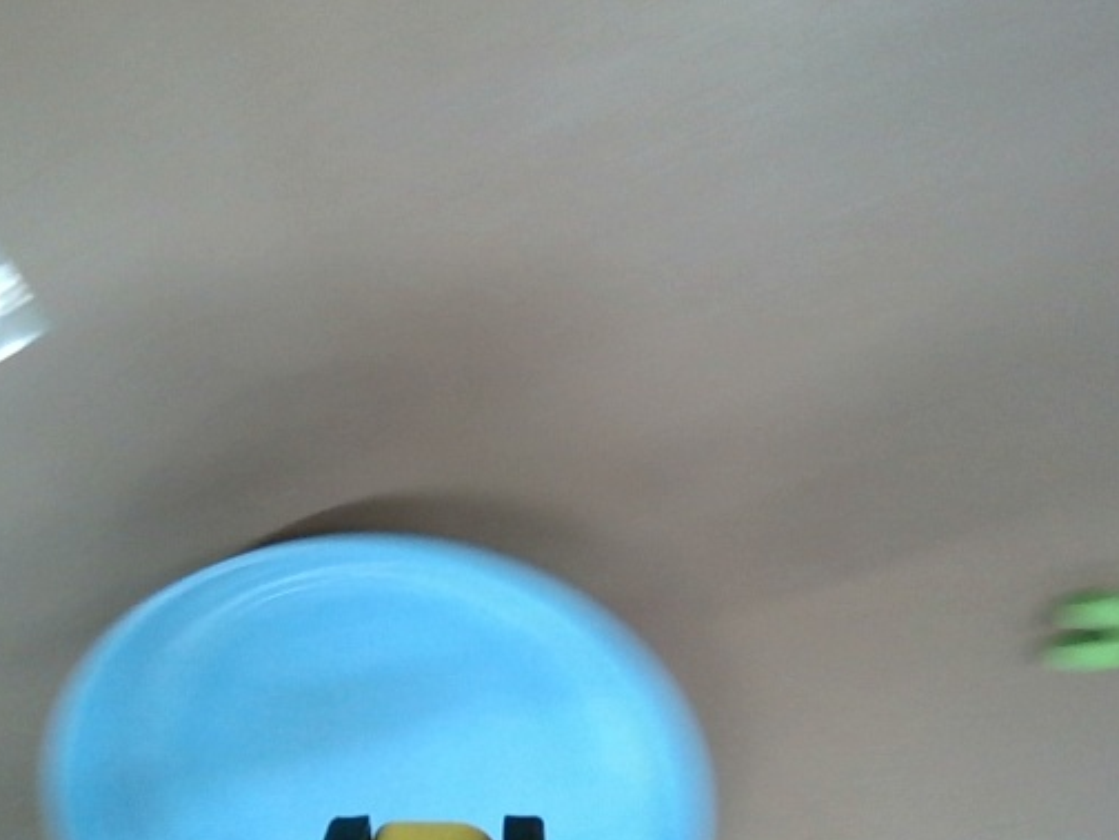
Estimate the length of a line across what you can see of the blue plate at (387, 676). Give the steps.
True size ≈ 20.4 cm
Edges: (46, 759), (700, 735)
Size in the image = √((700 - 46)² + (759 - 735)²) = 654 px
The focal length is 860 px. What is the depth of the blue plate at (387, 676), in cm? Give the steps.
Distance = focal length × true size / size in the image = 860 × 20.4 / 654 = 26.8 cm
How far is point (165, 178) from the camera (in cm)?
21.9
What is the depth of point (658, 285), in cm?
22.8
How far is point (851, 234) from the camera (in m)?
0.223
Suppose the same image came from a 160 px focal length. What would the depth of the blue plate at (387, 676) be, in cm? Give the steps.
Distance = focal length × true size / size in the image = 160 × 20.4 / 654 = 5.0 cm
